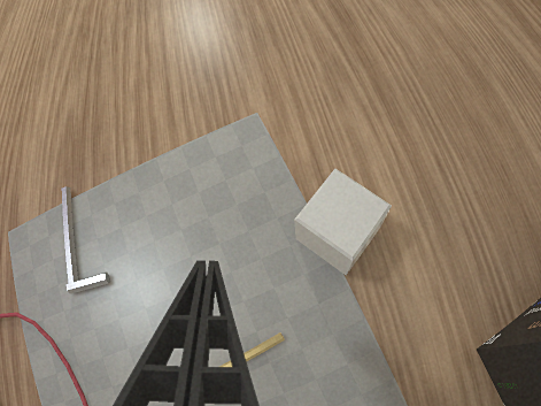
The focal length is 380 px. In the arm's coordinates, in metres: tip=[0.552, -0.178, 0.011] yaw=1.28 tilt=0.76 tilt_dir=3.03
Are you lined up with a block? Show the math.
Block: at (340, 221)
Going straight down, the gripper lands at: (251, 311)
Offset right in the picture ≈ 0.049 m
Offset up in the picture ≈ 0.038 m
Picture right, in the arm's axes = (cos(yaw), sin(yaw)) = (cos(1.28), sin(1.28)) = (0.287, 0.958)
Picture up, in the arm's axes = (-sin(yaw), cos(yaw)) = (-0.958, 0.287)
Move = offset right × picture right + offset up × picture up = 0.049 × (0.287, 0.958) + 0.038 × (-0.958, 0.287) = (-0.022, 0.058) m
Target = tip + move = (0.552, -0.178) + (-0.022, 0.058) = (0.530, -0.120) m
Length of the move = √((-0.022)² + 0.058²) = 0.062 m
Lined up (within 0.02 m)? 0.062 ≥ 0.02, so no
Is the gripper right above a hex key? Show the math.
Hex key: at (71, 252)
Going straight down, the gripper lands at: (251, 311)
Offset right in the picture ≈ -0.120 m
Offset up in the picture ≈ 0.036 m
Picture right, in the arm's axes = (cos(yaw), sin(yaw)) = (cos(1.28), sin(1.28)) = (0.287, 0.958)
Picture up, in the arm's axes = (-sin(yaw), cos(yaw)) = (-0.958, 0.287)
Move = offset right × picture right + offset up × picture up = -0.120 × (0.287, 0.958) + 0.036 × (-0.958, 0.287) = (-0.069, -0.105) m
Target = tip + move = (0.552, -0.178) + (-0.069, -0.105) = (0.483, -0.283) m
Length of the move = √((-0.069)² + (-0.105)²) = 0.126 m
Lined up (within 0.02 m)? 0.126 ≥ 0.02, so no
